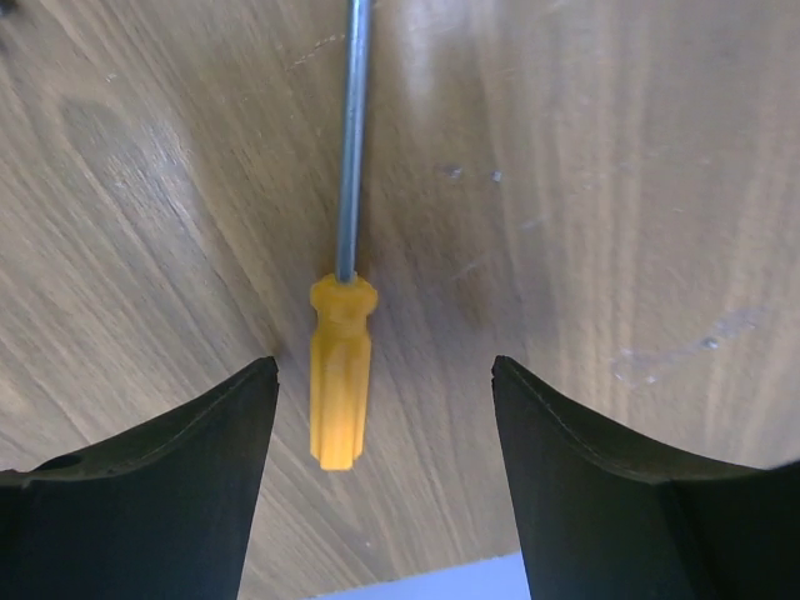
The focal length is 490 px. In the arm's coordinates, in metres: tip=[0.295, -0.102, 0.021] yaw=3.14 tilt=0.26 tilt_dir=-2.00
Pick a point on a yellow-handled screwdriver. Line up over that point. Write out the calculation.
Yellow-handled screwdriver: at (343, 299)
Spot straight below the gripper: (380, 345)
Offset right in the image ≈ -0.010 m
Offset up in the image ≈ 0.025 m
Image right, in the arm's axes = (cos(yaw), sin(yaw)) = (cos(3.14), sin(3.14)) = (-1.000, 0.002)
Image up, in the arm's axes = (-sin(yaw), cos(yaw)) = (-0.002, -1.000)
Move = offset right × image right + offset up × image up = -0.010 × (-1.000, 0.002) + 0.025 × (-0.002, -1.000) = (0.010, -0.025) m
Goal = tip + move = (0.295, -0.102) + (0.010, -0.025) = (0.305, -0.127) m
Length of the move = √(0.010² + (-0.025)²) = 0.027 m
Lined up before the move (within 0.02 m)? 0.027 ≥ 0.02, so no
